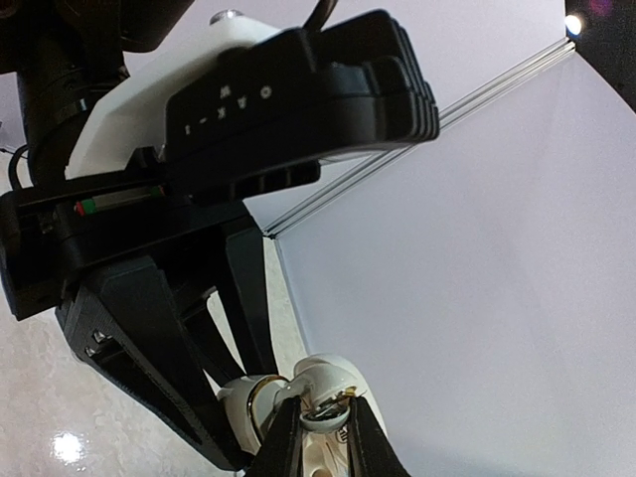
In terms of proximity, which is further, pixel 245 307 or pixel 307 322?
pixel 307 322

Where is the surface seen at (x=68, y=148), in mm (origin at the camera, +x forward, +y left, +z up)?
(92, 86, 30)

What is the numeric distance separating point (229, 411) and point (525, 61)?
2.867 feet

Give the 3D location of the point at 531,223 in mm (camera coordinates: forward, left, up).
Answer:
(591, -426, 28)

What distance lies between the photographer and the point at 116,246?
0.077 m

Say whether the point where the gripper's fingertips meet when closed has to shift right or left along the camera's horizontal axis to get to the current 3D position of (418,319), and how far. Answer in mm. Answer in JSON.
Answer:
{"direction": "right", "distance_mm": 209}

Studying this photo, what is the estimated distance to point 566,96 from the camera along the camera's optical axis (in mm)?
580

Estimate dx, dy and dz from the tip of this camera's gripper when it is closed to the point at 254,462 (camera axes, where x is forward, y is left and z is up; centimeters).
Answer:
(-3.3, 1.5, 0.5)

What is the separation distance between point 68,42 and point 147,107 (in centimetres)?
7.8

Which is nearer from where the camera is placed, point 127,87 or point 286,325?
point 127,87

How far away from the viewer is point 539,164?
1.974 ft

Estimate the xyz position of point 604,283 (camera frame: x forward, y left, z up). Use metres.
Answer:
(0.479, -0.539, -0.088)

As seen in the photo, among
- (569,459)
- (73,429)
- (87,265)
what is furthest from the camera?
(569,459)

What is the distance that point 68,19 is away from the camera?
82 millimetres

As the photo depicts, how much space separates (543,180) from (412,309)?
39.2cm

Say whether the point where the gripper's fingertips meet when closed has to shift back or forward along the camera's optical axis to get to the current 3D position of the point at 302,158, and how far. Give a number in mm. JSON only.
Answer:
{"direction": "back", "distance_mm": 42}

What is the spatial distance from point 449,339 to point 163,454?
1.831 feet

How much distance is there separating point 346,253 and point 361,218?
0.307ft

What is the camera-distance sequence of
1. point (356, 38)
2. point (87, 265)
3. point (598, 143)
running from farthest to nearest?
point (598, 143), point (87, 265), point (356, 38)

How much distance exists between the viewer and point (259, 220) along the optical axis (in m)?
0.899

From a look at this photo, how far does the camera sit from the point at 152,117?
0.233 feet

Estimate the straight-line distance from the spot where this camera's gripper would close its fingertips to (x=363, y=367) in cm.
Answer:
68.0

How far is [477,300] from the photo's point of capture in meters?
0.622

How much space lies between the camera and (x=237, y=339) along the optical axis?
115 millimetres

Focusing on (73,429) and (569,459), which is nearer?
(73,429)

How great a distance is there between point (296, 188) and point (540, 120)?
0.603 m

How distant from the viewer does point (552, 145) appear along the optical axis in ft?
1.932
